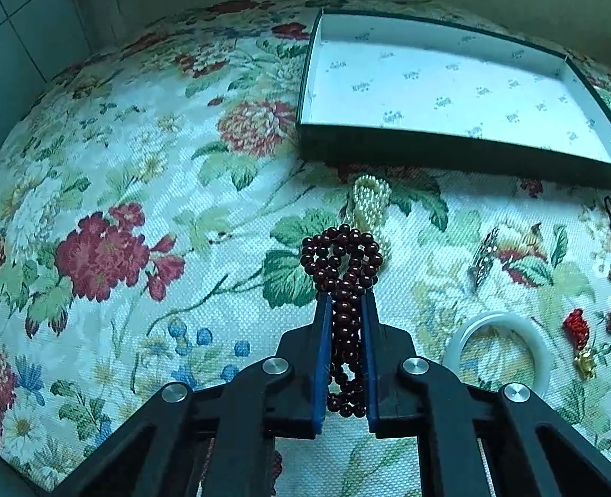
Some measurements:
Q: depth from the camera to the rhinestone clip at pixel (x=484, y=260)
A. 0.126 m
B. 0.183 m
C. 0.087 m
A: B.
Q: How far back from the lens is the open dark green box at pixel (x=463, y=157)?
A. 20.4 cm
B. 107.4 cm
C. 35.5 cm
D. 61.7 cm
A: A.
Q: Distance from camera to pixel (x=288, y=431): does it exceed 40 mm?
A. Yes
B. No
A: A.
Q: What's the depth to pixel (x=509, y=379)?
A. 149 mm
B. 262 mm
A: A.
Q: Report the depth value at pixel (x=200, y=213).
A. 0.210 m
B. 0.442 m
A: A.
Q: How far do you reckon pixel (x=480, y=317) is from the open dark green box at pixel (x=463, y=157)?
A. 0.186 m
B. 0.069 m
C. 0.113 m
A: C.
